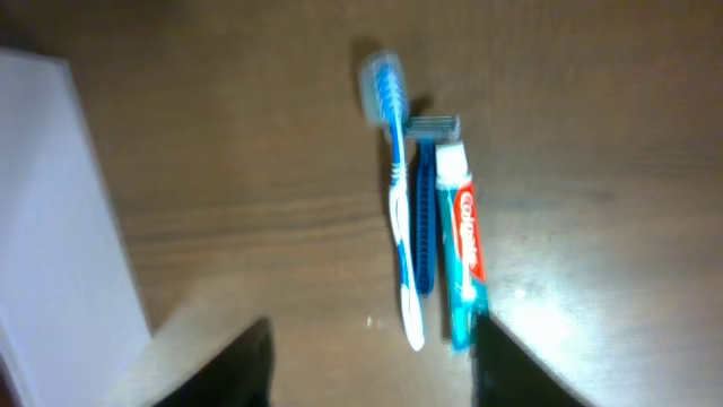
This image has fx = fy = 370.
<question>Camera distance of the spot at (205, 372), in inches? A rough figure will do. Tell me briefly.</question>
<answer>The estimated depth of the spot at (205, 372) from the camera is 3 inches.</answer>
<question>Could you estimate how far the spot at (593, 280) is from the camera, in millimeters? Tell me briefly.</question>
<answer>The spot at (593, 280) sits 255 millimeters from the camera.</answer>
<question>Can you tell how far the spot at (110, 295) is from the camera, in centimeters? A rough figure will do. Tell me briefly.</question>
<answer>The spot at (110, 295) is at a depth of 23 centimeters.</answer>
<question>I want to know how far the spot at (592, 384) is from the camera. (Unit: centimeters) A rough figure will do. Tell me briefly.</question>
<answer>Relative to the camera, the spot at (592, 384) sits at a depth of 27 centimeters.</answer>
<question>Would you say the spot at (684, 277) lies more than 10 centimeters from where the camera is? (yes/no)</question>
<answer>Yes</answer>
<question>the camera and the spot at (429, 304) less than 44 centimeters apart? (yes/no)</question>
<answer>Yes</answer>
